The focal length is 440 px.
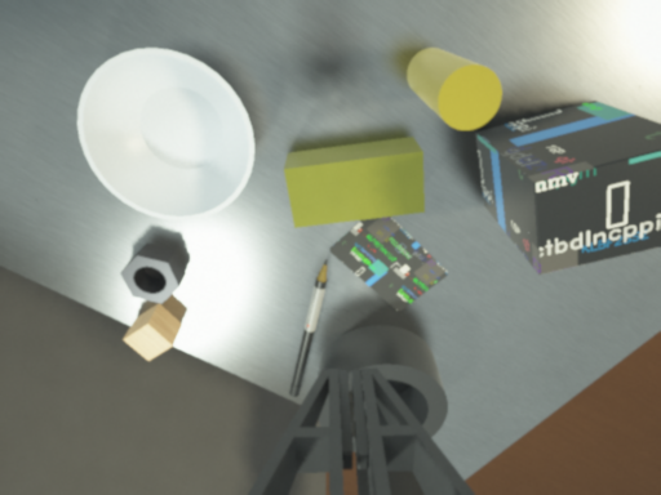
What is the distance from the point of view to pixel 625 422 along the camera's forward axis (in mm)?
1530

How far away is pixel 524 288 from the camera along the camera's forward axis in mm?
370

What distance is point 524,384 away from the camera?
1.389ft

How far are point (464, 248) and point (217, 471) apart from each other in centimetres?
52.1

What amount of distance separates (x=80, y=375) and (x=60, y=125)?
18.33 inches

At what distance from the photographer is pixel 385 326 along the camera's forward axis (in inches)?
15.16

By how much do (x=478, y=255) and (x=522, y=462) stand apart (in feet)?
5.257

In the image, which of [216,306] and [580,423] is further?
[580,423]

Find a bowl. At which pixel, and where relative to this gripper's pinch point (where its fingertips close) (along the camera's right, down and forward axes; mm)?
(165,134), offset (-116, -110, 186)

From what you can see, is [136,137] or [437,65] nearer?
[437,65]

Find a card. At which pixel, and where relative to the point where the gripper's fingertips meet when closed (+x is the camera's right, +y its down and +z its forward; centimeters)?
(389, 261), offset (4.2, -2.3, 24.0)

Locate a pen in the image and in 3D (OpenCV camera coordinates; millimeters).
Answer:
[309,330], at (-18, 71, 377)

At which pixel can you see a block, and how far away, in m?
[355, 182], 0.286 m

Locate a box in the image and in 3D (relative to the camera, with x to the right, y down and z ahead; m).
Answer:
[575, 184], at (0.122, -0.031, 0.222)

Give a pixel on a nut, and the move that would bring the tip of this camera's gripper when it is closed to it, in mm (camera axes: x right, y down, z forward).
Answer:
(147, 282), offset (-150, -5, 237)

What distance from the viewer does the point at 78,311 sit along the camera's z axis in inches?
28.34

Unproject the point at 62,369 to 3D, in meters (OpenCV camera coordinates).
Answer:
(-0.380, 0.173, 0.631)

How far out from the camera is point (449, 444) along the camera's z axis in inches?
18.22

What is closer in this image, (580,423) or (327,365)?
(327,365)

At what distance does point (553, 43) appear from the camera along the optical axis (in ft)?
0.920

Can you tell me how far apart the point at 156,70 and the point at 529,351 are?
37.5 centimetres

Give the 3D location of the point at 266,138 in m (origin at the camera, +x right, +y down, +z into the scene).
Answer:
(-0.044, -0.075, 0.307)

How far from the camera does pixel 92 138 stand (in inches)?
10.89
